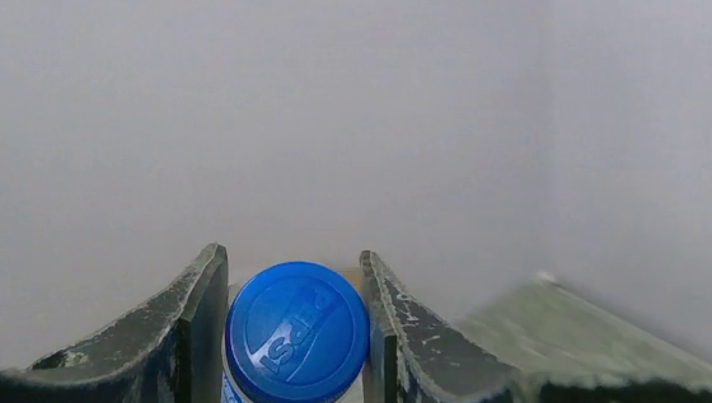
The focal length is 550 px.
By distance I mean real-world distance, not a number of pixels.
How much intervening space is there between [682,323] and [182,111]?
82.0 centimetres

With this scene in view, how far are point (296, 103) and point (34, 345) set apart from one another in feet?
1.446

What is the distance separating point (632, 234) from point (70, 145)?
832 millimetres

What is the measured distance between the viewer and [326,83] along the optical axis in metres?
0.744

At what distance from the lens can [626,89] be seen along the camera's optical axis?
2.683 feet

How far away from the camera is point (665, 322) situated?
0.919m

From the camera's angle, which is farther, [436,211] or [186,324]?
[436,211]

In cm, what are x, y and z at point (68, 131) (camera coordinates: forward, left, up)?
(58.9, 32.0, 7.8)

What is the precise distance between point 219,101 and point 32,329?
1.159ft

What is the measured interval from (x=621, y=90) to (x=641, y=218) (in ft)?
0.668

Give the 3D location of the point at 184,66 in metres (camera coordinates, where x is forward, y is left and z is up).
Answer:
(0.635, 0.203, 0.159)

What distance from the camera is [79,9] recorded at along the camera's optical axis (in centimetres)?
55.9

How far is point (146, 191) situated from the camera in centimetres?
65.5

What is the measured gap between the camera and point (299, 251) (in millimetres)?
802

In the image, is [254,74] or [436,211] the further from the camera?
[436,211]

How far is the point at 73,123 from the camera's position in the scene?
0.589 metres

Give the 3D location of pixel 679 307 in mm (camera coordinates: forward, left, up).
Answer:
(884, -505, -165)

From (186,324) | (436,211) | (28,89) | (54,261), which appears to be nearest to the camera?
(186,324)

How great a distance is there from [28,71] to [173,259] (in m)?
0.280

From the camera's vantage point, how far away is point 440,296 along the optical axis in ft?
3.275

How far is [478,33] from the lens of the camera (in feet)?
2.819

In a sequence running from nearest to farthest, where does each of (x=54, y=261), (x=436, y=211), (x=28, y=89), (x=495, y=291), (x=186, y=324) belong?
(x=186, y=324)
(x=28, y=89)
(x=54, y=261)
(x=436, y=211)
(x=495, y=291)

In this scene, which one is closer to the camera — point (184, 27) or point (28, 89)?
point (28, 89)
